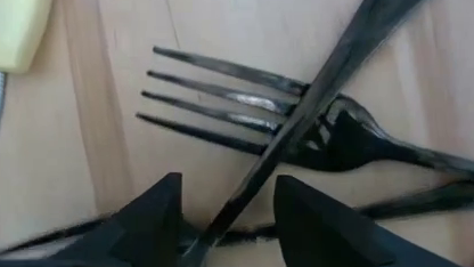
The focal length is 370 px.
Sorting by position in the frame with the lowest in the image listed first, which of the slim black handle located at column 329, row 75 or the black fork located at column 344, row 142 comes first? the black fork
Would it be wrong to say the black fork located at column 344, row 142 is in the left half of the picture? yes
